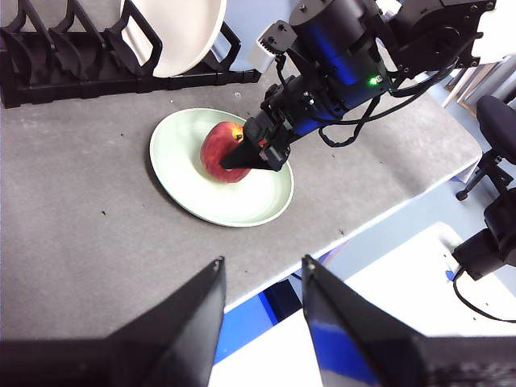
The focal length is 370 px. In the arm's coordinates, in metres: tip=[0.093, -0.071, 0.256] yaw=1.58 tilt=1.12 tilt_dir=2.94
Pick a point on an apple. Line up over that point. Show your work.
Apple: pixel (223, 150)
Spot straight below the gripper: below the image
Offset right in the image ~ 0.027 m
Offset up in the image ~ 0.260 m
Image right, in the arm's axes = (cos(yaw), sin(yaw)) = (cos(1.58), sin(1.58)) = (-0.009, 1.000)
Image up, in the arm's axes = (-sin(yaw), cos(yaw)) = (-1.000, -0.009)
Move = offset right * image right + offset up * image up = 0.027 * (-0.009, 1.000) + 0.260 * (-1.000, -0.009) = (-0.260, 0.025) m
Goal = tip + move = (0.093, -0.071) + (-0.260, 0.025) = (-0.167, -0.046) m
Distance to move = sqrt((-0.260)**2 + 0.025**2) = 0.261 m
Lined up already (within 0.02 m)? 0.261 >= 0.02, so no
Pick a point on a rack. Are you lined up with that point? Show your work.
Rack: pixel (48, 48)
Spot straight below the gripper: below the image
Offset right in the image ~ -0.188 m
Offset up in the image ~ 0.332 m
Image right, in the arm's axes = (cos(yaw), sin(yaw)) = (cos(1.58), sin(1.58)) = (-0.009, 1.000)
Image up, in the arm's axes = (-sin(yaw), cos(yaw)) = (-1.000, -0.009)
Move = offset right * image right + offset up * image up = -0.188 * (-0.009, 1.000) + 0.332 * (-1.000, -0.009) = (-0.330, -0.191) m
Goal = tip + move = (0.093, -0.071) + (-0.330, -0.191) = (-0.237, -0.262) m
Distance to move = sqrt((-0.330)**2 + (-0.191)**2) = 0.381 m
Lined up (within 0.02 m)? 0.381 >= 0.02, so no
